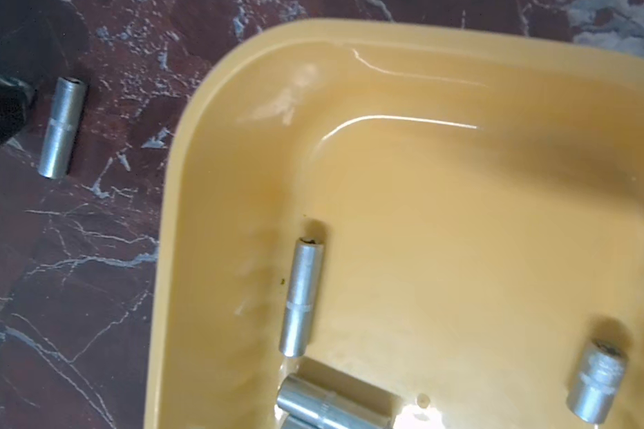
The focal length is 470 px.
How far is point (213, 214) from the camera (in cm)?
15.9
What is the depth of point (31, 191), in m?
0.248
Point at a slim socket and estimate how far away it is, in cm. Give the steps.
Pixel: (307, 258)
Endpoints: (291, 356), (310, 240)
Size in pixels = √((310 - 291)² + (356 - 240)²) = 118 px
True size ≈ 4.9 cm
Depth = focal length × true size / size in pixels = 470 × 4.9 / 118 = 19.5 cm
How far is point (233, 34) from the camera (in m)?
0.204
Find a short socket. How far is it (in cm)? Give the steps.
Pixel: (602, 371)
Endpoints: (582, 420), (610, 344)
Size in pixels = √((610 - 582)² + (420 - 344)²) = 81 px
True size ≈ 2.7 cm
Depth = focal length × true size / size in pixels = 470 × 2.7 / 81 = 15.7 cm
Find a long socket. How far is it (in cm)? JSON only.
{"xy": [316, 405], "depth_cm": 19.4}
